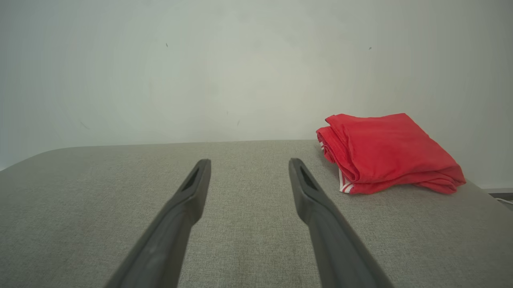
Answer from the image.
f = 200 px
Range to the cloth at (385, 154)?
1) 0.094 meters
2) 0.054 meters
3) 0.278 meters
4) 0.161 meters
3) 0.278 meters
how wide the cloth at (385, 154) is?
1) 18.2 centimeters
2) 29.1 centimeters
1) 18.2 centimeters
